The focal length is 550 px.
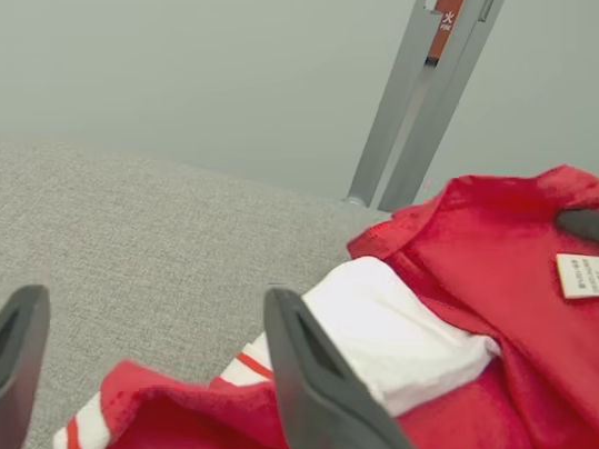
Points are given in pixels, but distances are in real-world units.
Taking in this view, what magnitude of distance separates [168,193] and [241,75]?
0.33m

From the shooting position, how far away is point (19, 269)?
0.896ft

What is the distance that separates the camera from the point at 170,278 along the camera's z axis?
298 mm

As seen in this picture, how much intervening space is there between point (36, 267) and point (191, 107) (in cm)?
45.6

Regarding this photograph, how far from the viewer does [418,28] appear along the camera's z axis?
0.67 m

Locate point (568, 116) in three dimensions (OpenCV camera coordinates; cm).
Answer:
(28.3, -11.6, 70.6)

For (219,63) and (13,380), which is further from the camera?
(219,63)

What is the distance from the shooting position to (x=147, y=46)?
2.170 ft

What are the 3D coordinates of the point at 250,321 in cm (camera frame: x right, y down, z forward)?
(-2.4, 5.0, 28.3)

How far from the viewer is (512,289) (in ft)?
0.90

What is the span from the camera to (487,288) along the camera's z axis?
272mm

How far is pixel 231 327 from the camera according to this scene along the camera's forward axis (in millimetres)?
276

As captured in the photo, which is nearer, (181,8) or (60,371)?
(60,371)

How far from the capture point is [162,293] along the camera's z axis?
28.4cm

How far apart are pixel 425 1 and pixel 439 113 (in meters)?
0.13

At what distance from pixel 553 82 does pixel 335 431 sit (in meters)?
0.69

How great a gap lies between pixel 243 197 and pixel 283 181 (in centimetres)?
33.8

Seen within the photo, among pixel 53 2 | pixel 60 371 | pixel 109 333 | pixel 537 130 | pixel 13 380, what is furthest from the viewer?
pixel 537 130

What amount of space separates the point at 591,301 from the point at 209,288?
17.2 cm

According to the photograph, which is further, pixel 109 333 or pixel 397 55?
pixel 397 55

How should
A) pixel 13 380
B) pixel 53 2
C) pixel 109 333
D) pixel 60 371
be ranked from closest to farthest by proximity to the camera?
pixel 13 380
pixel 60 371
pixel 109 333
pixel 53 2

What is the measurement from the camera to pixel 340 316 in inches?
9.53

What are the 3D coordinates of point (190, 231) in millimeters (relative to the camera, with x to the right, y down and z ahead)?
(-68, 4, 344)
